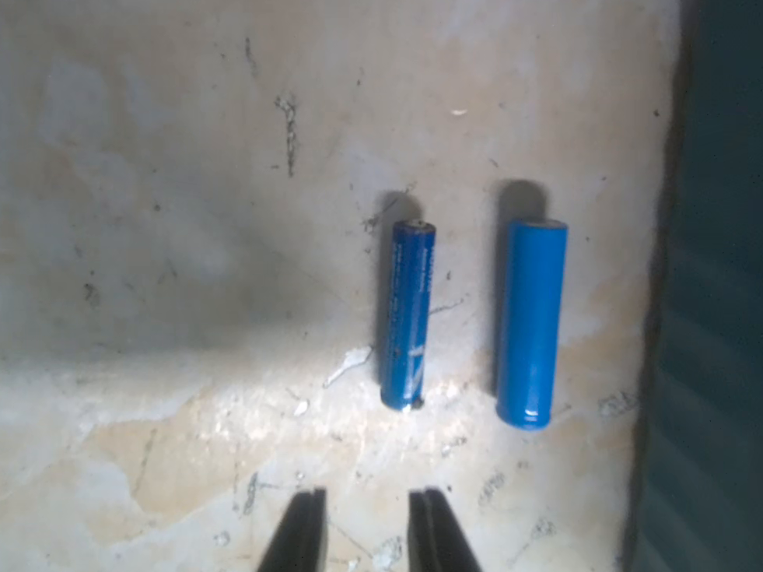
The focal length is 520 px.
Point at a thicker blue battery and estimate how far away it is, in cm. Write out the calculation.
Location: (537, 239)
Opposite edges: (520, 428), (539, 220)
Size in pixels = √((539 − 520)² + (428 − 220)²) = 209 px
Actual size ≈ 4.9 cm
Depth = focal length × actual size ÷ size in pixels = 520 × 4.9 ÷ 209 = 12.2 cm
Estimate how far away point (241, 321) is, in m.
0.12
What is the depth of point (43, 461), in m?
0.12
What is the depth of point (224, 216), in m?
0.12
